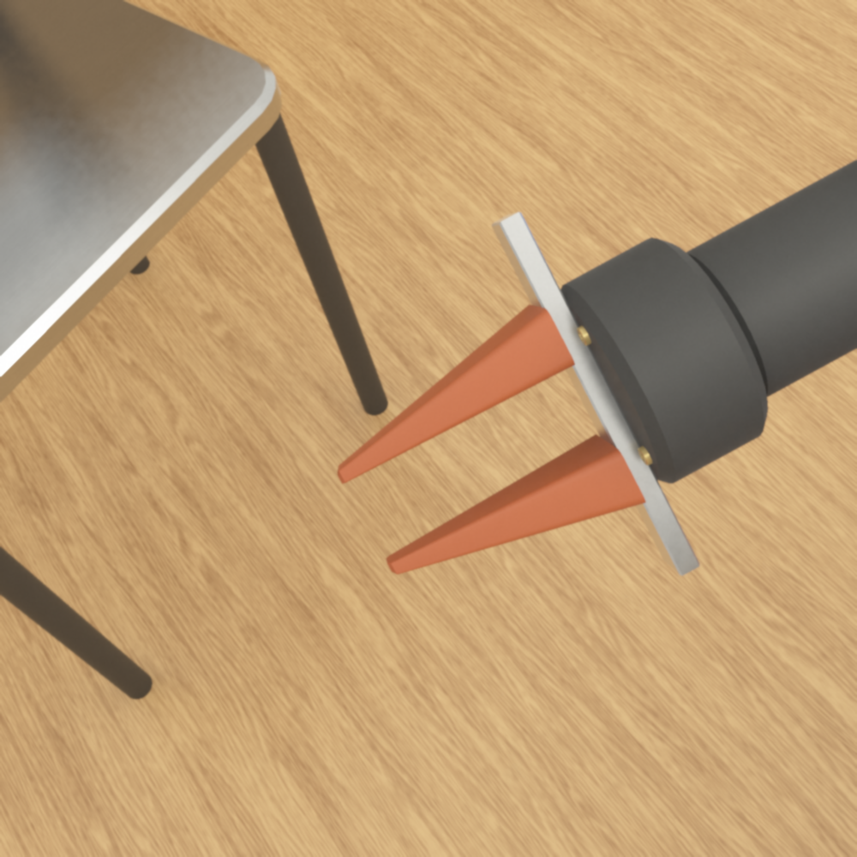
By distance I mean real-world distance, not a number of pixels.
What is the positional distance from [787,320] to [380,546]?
0.920 metres

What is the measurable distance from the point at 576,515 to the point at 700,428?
0.038 m

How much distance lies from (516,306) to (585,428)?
17.7 centimetres

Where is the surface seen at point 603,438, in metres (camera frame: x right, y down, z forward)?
(0.046, 0.003, 0.301)

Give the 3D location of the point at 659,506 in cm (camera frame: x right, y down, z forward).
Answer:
(5.9, 2.0, 29.5)

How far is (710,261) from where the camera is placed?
0.284 m

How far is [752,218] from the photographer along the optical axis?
29.2cm

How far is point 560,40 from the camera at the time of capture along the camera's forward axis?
4.918 feet

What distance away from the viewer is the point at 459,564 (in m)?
1.151

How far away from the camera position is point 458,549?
0.962 feet

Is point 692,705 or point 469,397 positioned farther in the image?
point 692,705

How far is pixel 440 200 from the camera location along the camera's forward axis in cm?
139.5

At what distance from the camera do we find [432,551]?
294 mm

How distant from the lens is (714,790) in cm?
100.4

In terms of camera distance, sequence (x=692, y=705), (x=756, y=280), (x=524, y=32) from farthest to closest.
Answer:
1. (x=524, y=32)
2. (x=692, y=705)
3. (x=756, y=280)

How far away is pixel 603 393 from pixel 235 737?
2.931 feet

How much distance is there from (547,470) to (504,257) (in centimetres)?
105.6

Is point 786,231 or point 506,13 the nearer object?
point 786,231

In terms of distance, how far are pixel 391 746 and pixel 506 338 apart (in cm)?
85.0

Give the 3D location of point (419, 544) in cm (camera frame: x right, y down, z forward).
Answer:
(-0.2, 3.0, 29.8)

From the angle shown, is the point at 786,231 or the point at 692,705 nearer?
the point at 786,231

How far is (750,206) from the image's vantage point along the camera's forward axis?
1.314 metres

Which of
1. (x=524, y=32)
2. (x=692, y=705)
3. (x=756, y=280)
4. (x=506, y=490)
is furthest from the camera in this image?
(x=524, y=32)
